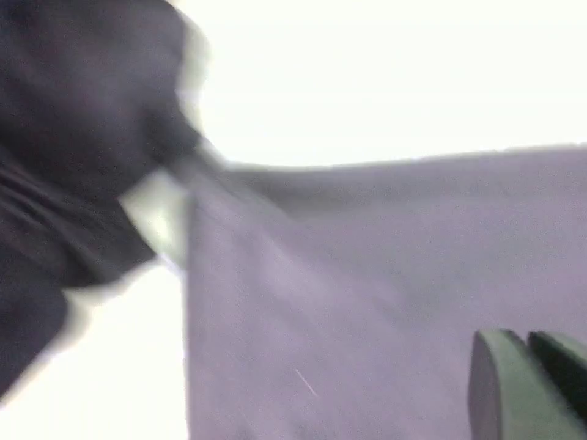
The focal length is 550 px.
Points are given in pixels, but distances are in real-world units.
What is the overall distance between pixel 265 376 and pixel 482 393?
6.44 inches

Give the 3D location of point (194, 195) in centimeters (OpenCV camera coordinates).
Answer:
(-4.4, -1.1, 24.7)

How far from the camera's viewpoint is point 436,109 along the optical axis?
263 millimetres

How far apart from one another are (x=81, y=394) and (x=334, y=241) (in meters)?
0.129

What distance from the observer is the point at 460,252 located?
0.260 m

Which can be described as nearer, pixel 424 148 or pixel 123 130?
pixel 123 130

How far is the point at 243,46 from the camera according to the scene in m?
0.248

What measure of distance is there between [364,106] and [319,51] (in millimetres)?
32

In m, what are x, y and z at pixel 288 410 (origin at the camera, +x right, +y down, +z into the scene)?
(-0.002, 0.090, 0.259)

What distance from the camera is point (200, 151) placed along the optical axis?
0.246m

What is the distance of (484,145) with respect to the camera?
268 mm

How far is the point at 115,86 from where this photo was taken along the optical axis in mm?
209

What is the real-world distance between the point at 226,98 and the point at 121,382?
133mm

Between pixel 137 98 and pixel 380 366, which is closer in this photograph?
pixel 137 98

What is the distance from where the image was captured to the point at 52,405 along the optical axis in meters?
0.239

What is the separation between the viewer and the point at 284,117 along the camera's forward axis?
9.93 inches

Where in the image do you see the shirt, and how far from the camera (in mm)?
(411,257), 257 mm
